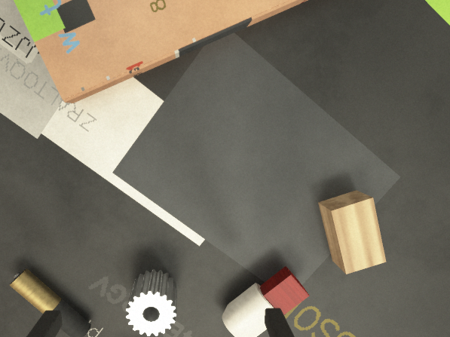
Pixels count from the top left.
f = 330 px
<question>What advance is still needed to bring the fingertips level with the block @ (x=353, y=231) (mm)? Reply in plain English.</question>
<answer>Approx. 20 mm.</answer>
<question>In the image from the wrist camera, what shift lines the gripper up on the gear (mm)? Reply in plain English.</question>
<answer>Translate 4 mm to the left and 3 mm up.</answer>
<question>State the distance between the gripper fingertips and the plug. [mm] Reply in plain English.</question>
<answer>Something like 49 mm.</answer>
<question>How far apart are the jaw tips and the surface at (x=178, y=177) (mm)? Reply in plain English.</question>
<answer>The fingertips are 63 mm from the surface at (x=178, y=177).</answer>
<question>If I want the fingers aimed exactly at the surface at (x=402, y=74), how do I shift them without going forward (mm)? Reply in plain English.</question>
<answer>Adjust 108 mm to the right and 100 mm up.</answer>
